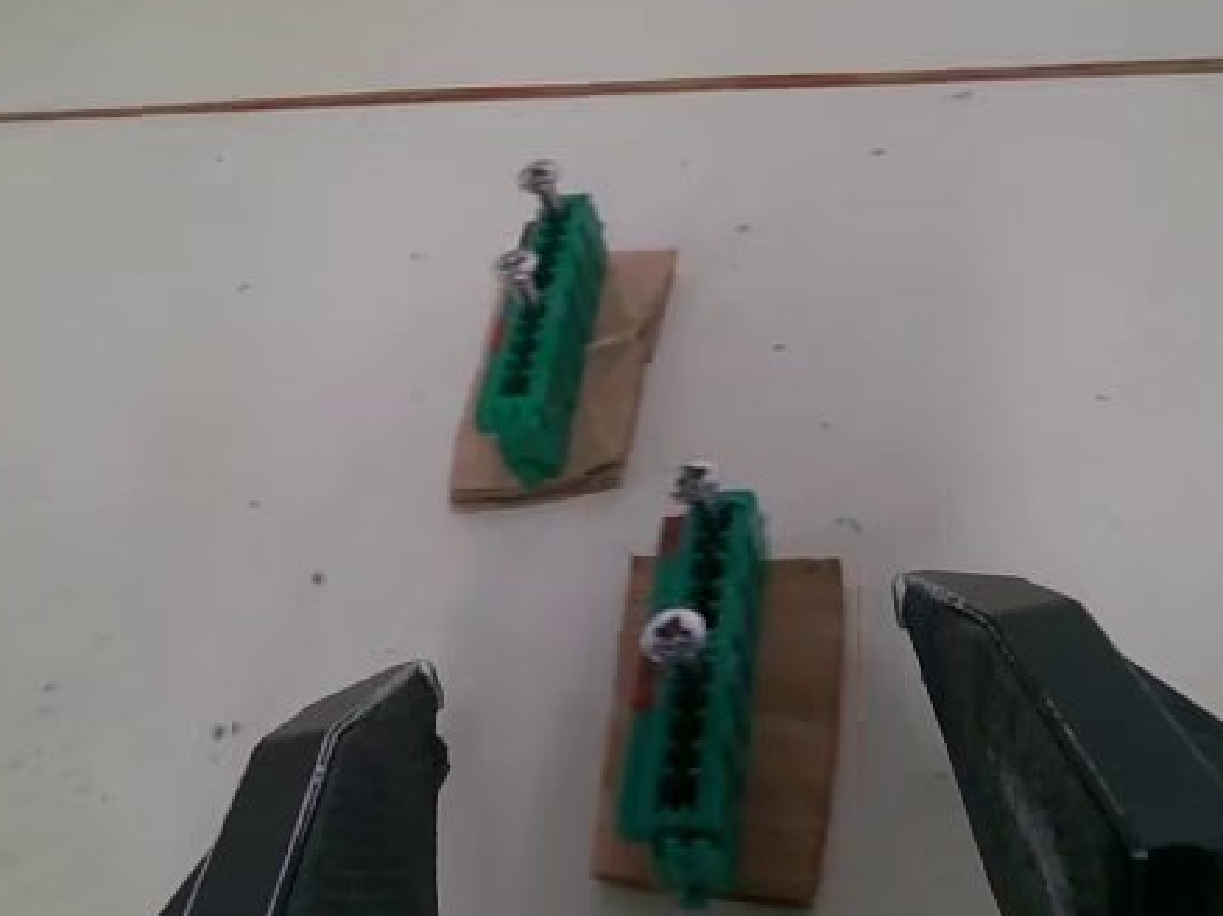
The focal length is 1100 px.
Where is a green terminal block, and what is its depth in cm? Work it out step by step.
Position in the image: (696, 668)
Endpoints: (672, 890), (712, 490)
Apparent size = √((712 - 672)² + (890 - 490)²) = 402 px
True size ≈ 4.4 cm
Distance = focal length × true size / apparent size = 1100 × 4.4 / 402 = 12.0 cm
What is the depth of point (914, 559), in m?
0.13
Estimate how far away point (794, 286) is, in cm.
16.0
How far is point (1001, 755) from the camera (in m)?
0.08
